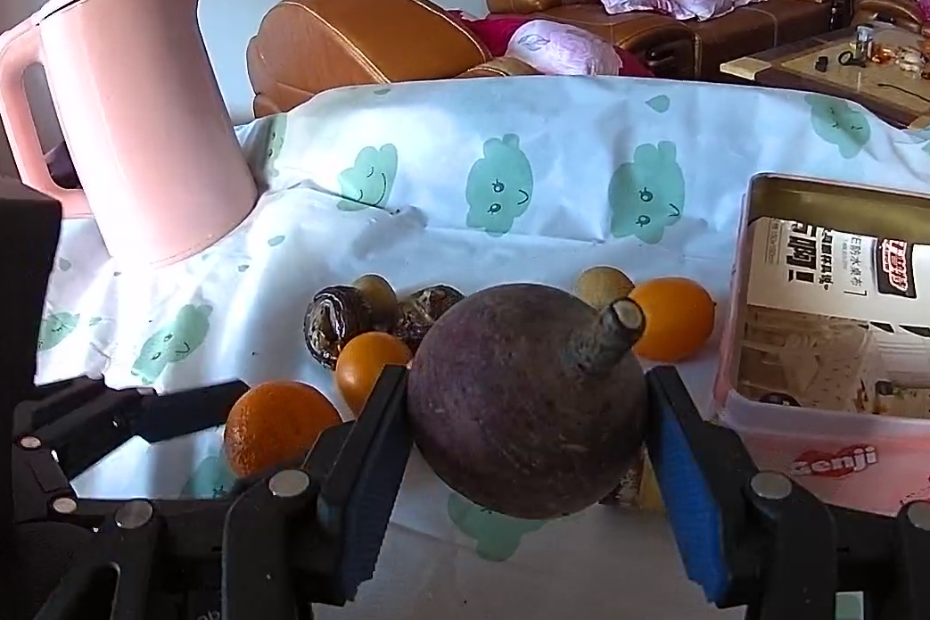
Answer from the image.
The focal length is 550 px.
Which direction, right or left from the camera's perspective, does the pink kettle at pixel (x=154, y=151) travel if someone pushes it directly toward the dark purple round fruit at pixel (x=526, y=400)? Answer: right
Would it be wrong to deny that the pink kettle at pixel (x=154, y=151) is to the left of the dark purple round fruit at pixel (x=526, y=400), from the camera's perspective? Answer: yes
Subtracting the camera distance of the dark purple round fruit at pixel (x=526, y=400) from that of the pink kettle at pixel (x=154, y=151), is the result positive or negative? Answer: positive
